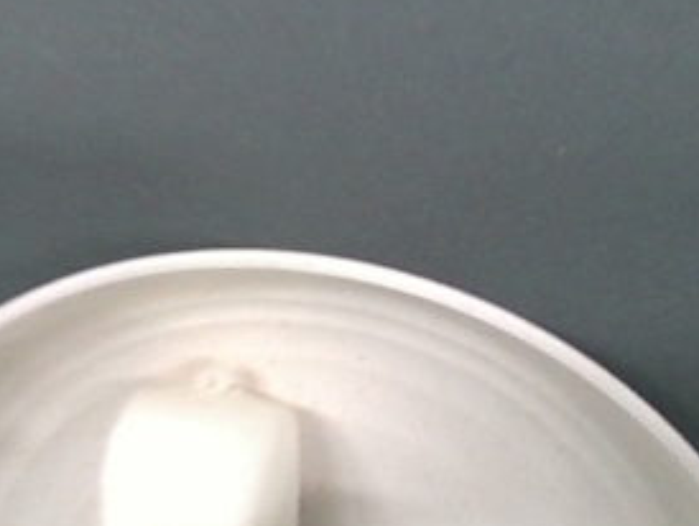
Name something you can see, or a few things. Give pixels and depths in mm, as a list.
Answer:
- plate [651,506]: 191 mm

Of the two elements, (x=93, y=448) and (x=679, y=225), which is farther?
(x=93, y=448)

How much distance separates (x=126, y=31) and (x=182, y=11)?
0.039 feet

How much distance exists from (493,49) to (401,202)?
0.107ft

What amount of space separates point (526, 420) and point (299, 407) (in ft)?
0.147

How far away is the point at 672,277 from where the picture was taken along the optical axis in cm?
19.0

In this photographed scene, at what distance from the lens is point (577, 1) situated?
0.590 ft

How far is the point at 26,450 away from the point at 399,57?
114mm

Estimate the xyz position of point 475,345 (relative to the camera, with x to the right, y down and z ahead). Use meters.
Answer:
(0.023, 0.016, 0.189)

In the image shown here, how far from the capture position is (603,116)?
0.604 feet

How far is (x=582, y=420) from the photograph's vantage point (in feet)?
0.620

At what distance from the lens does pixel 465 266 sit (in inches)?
7.62

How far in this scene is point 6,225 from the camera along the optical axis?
20.1 centimetres

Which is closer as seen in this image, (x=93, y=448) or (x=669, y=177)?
(x=669, y=177)

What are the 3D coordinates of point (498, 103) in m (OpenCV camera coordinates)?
(0.027, -0.029, 0.185)

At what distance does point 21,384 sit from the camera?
0.203m

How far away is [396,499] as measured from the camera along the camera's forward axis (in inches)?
8.04
